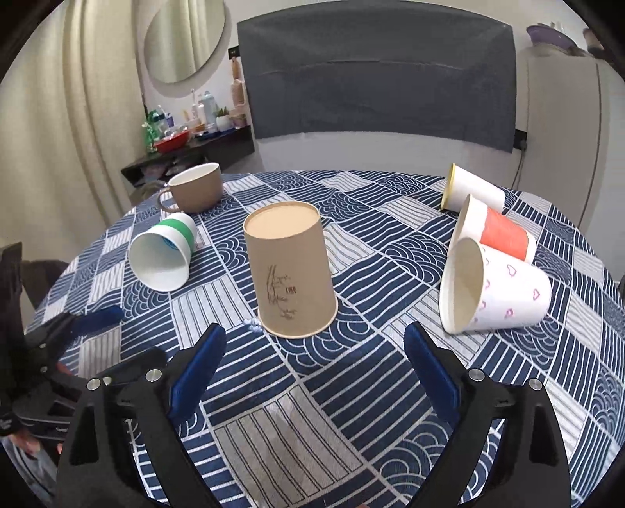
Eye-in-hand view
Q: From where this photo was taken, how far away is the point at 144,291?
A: around 24.4 cm
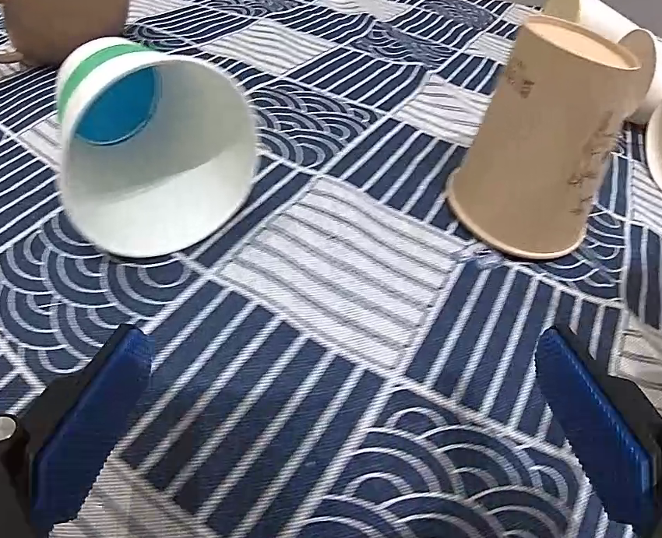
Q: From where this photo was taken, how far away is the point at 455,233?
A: around 20.4 cm
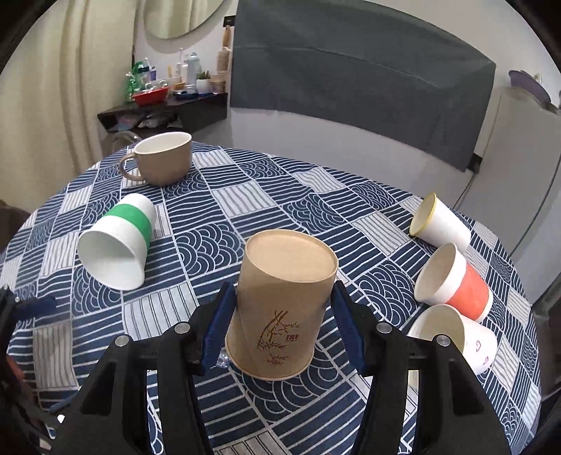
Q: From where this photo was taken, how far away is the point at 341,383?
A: around 13.8 cm
